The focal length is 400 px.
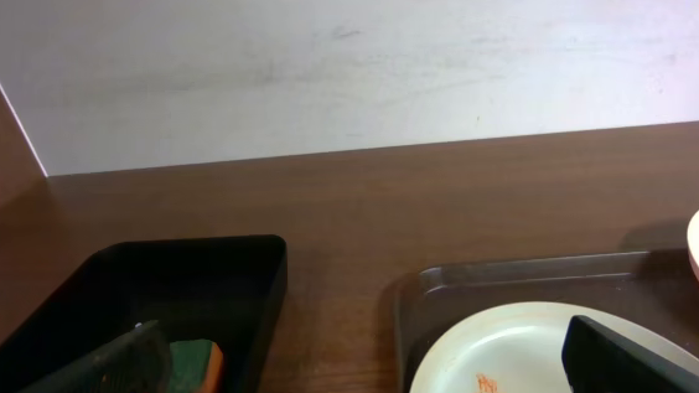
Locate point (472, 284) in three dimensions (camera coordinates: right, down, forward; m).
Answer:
(0.107, 0.076, 0.343)

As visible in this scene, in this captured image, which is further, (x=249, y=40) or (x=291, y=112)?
(x=291, y=112)

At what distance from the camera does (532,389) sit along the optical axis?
25.1 cm

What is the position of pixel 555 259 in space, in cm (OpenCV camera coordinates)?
(18.3, 5.6, 34.6)

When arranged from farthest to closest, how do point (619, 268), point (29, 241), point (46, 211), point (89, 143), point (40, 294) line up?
point (89, 143) → point (46, 211) → point (29, 241) → point (40, 294) → point (619, 268)

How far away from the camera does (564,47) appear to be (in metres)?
0.536

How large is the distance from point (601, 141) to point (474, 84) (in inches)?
7.88

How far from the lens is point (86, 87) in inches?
23.37

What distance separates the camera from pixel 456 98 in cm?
57.8

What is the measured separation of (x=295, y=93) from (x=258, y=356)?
0.402m

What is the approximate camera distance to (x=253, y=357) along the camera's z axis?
0.265 meters

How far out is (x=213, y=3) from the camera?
0.531 m

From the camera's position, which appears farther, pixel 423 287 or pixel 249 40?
pixel 249 40

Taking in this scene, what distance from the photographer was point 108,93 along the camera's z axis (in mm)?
596

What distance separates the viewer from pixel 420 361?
0.285 metres

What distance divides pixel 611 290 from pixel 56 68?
72.7 centimetres

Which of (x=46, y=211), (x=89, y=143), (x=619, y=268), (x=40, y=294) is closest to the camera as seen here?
(x=619, y=268)

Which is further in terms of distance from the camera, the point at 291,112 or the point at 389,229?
the point at 291,112

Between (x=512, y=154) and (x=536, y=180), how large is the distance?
0.078m

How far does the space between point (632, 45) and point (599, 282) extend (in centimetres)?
38.9

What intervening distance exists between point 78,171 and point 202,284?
0.430 metres

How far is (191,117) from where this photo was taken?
1.996ft

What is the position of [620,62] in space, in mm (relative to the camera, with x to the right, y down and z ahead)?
(379, -188, 541)
